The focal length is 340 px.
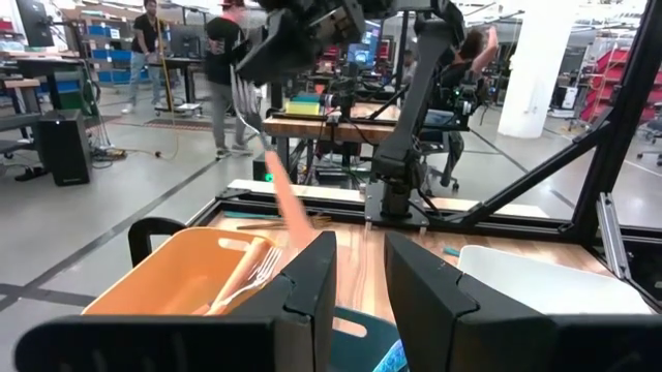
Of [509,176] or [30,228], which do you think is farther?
[509,176]

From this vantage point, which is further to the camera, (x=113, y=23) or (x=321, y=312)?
(x=113, y=23)

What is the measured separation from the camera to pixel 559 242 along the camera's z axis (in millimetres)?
657

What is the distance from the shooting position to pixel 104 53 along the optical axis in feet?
16.195

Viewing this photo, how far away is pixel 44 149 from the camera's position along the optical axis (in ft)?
9.194

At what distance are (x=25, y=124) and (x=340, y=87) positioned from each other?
9.591 ft

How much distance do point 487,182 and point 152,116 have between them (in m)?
4.946

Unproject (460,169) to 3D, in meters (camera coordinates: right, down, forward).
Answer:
(1.368, -0.202, 3.586)

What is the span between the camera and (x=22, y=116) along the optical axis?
2.882 metres

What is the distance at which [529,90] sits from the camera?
476.4 centimetres

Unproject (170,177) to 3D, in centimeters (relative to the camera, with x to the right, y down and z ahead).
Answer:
(-157.4, -11.2, 322.2)

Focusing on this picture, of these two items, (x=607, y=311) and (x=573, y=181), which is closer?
(x=607, y=311)

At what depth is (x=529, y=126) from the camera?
194.05 inches

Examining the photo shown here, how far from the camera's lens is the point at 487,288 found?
0.068 m

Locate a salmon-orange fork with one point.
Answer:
(276, 185)

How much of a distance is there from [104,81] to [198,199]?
150.21 inches

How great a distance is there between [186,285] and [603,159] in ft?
2.389

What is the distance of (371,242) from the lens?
2.041 ft
